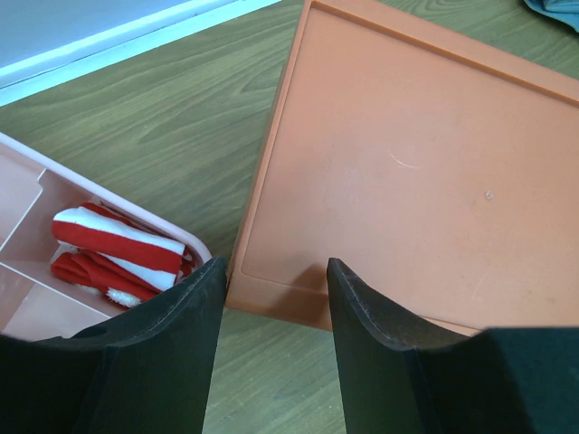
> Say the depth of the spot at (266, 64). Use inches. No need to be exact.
Close to 13 in.
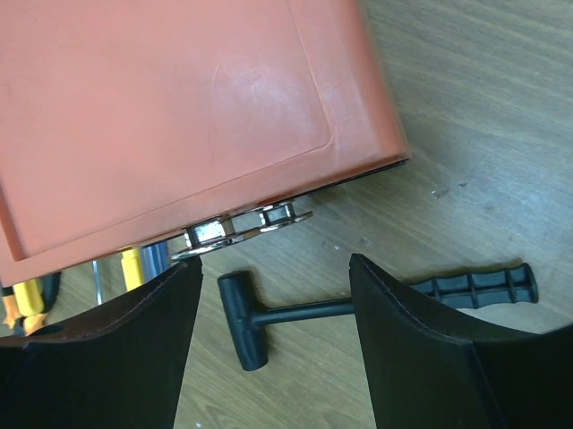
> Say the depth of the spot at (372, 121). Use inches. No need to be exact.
Close to 3 in.
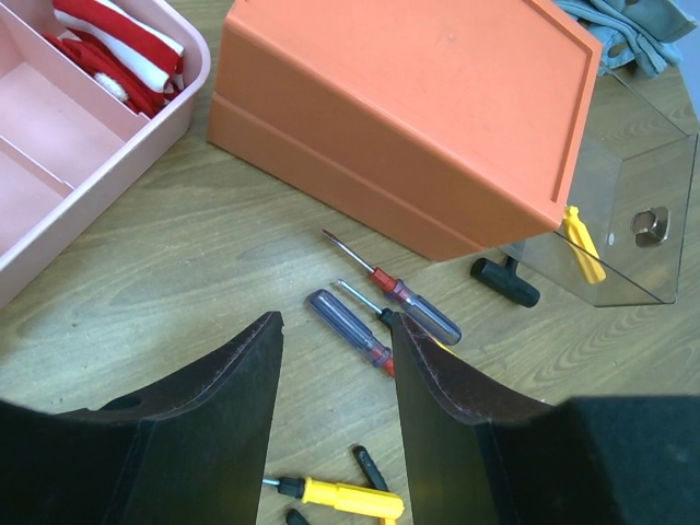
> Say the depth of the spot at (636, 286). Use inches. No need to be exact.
Close to 12 in.
